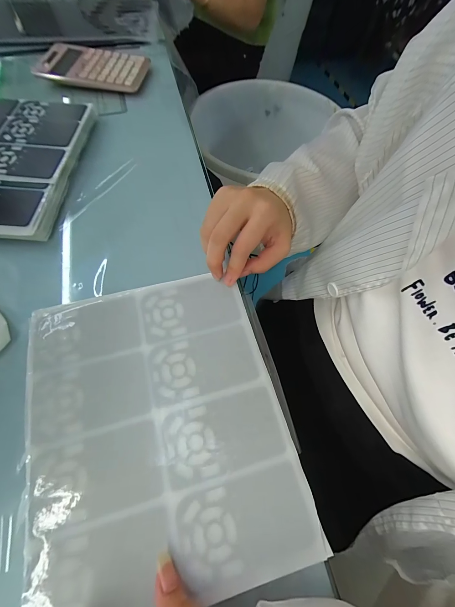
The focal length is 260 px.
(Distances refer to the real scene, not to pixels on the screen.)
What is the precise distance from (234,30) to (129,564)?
1.26m

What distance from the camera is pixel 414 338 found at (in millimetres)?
211

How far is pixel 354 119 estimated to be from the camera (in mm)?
319

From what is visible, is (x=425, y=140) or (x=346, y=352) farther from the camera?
(x=346, y=352)

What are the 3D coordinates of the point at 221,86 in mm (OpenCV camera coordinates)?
(-18, -697, 821)

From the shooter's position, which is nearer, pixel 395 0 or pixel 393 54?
pixel 395 0

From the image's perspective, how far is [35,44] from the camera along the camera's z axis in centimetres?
50.2

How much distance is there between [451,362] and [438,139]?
160 millimetres

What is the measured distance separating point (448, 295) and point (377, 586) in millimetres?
503

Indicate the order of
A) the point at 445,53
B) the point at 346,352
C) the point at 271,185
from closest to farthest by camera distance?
1. the point at 445,53
2. the point at 271,185
3. the point at 346,352

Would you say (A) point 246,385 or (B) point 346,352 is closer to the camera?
(A) point 246,385

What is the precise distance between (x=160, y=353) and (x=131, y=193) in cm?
40.4

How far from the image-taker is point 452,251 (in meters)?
0.18

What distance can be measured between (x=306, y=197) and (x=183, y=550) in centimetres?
33.4

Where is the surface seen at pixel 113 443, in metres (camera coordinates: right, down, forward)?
(-0.094, 0.115, 0.210)

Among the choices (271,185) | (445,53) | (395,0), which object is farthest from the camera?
(395,0)

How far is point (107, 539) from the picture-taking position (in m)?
0.18

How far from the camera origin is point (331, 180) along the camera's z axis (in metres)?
0.29

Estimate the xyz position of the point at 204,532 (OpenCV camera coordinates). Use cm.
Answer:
(-1.7, 16.7, 18.7)

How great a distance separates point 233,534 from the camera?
18.7 centimetres

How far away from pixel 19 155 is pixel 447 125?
0.46m

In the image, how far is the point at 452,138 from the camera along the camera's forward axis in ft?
0.56

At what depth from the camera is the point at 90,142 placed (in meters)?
0.39
